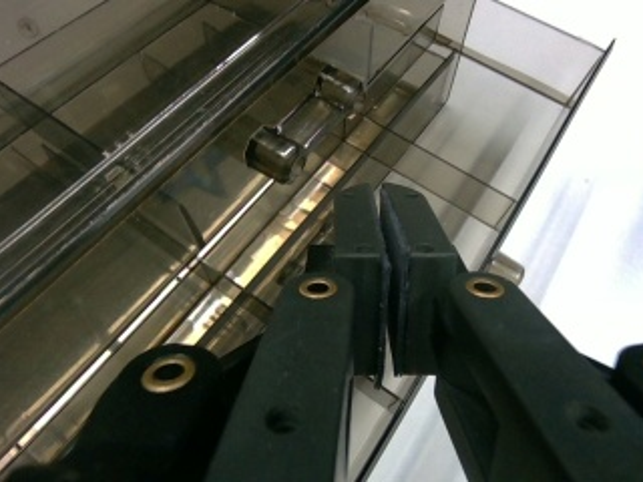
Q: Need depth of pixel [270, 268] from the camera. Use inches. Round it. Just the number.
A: 7
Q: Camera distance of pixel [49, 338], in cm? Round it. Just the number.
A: 18
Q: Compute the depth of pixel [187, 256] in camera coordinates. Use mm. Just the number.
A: 192
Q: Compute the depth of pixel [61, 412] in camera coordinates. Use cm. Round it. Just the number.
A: 16
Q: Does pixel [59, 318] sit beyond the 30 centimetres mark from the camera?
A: no
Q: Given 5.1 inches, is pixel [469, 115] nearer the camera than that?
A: no
